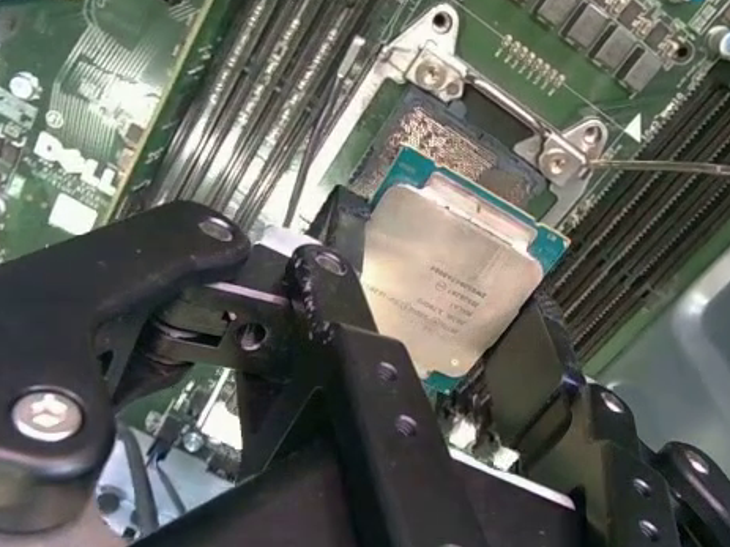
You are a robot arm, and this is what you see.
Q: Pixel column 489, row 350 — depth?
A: I'd say 15.9 cm.
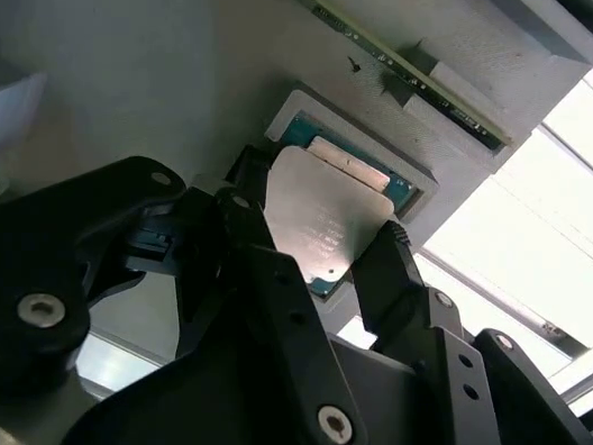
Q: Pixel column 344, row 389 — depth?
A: I'd say 7.1 cm.
